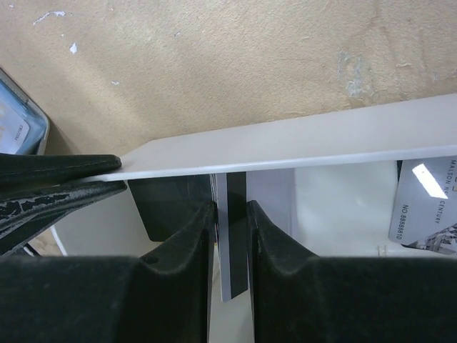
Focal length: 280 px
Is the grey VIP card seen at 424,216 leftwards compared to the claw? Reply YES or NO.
NO.
